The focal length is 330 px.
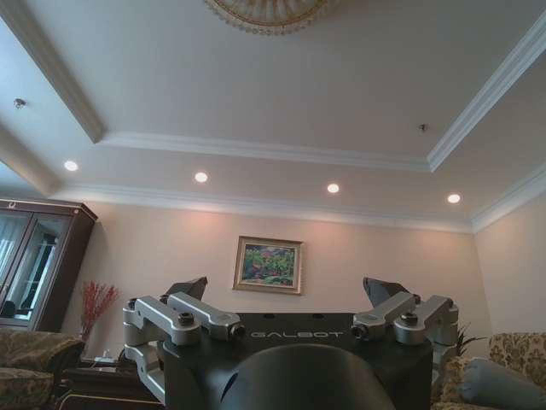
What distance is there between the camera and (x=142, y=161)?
3.65 meters

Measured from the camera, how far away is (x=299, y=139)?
3293mm

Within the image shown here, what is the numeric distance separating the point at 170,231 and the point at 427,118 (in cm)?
303.8

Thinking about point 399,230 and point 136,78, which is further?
point 399,230

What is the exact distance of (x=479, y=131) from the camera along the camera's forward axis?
2.80 meters

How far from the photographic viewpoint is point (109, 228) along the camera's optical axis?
4052 mm

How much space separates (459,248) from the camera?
4142 millimetres

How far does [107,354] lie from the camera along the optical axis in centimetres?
275.3

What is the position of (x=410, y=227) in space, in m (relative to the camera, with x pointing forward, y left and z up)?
(4.235, -1.787, -0.258)

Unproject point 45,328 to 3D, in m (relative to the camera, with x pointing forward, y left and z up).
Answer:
(3.238, 2.197, -1.187)

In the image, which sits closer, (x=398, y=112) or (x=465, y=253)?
(x=398, y=112)

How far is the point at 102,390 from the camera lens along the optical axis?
1.48 m

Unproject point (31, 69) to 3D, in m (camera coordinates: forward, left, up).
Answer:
(2.552, 1.844, 1.063)

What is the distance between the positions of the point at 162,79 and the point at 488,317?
421.1 centimetres

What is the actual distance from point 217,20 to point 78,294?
3.22 meters

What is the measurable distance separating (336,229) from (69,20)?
10.838 ft

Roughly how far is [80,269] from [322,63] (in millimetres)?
3405

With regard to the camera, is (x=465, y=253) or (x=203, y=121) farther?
(x=465, y=253)

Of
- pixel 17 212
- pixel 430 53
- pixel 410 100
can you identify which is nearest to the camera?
pixel 430 53

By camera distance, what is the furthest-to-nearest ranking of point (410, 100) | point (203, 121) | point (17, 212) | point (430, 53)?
point (17, 212), point (203, 121), point (410, 100), point (430, 53)

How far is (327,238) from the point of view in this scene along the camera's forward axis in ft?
13.51

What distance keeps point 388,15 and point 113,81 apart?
215.8 cm

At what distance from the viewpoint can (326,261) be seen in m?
3.99
